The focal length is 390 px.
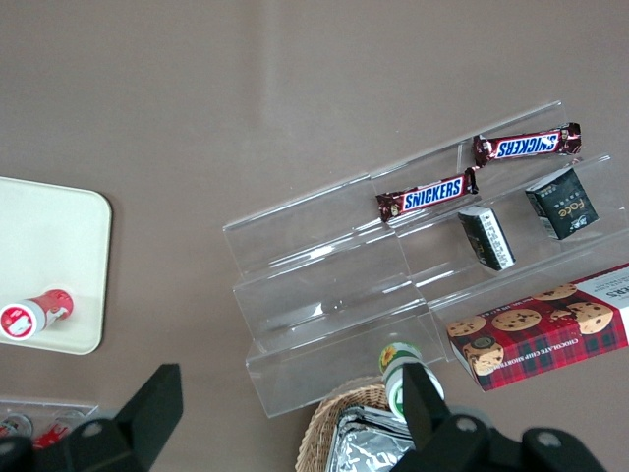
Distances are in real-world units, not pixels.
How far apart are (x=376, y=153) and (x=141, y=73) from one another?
356mm

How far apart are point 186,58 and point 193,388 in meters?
0.50

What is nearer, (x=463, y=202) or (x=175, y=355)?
(x=463, y=202)

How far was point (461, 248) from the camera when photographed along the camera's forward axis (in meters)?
0.59

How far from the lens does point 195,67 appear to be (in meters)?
0.56

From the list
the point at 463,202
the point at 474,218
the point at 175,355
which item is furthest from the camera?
the point at 175,355

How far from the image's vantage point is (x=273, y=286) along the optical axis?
1.860 ft

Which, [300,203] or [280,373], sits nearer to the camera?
[280,373]

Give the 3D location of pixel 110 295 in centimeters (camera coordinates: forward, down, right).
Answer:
(60.1, 9.6, -32.2)

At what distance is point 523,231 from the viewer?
581 mm

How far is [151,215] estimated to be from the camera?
58.5 cm

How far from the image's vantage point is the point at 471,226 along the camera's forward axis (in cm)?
49.7

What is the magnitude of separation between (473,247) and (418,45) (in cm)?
29.3

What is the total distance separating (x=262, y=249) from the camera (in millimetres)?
589

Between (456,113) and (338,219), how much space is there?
229mm

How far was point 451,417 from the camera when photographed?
10.4 centimetres

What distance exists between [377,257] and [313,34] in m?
0.32

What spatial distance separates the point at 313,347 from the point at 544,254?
36.3 cm

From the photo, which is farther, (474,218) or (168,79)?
(168,79)

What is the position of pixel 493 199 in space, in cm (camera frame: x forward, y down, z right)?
(55.9, -4.9, 24.8)

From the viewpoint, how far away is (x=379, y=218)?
57.1 centimetres

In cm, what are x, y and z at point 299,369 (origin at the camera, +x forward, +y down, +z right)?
(51.3, 17.9, -2.8)

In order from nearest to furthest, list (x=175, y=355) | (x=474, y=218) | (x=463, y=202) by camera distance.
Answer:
(x=474, y=218), (x=463, y=202), (x=175, y=355)
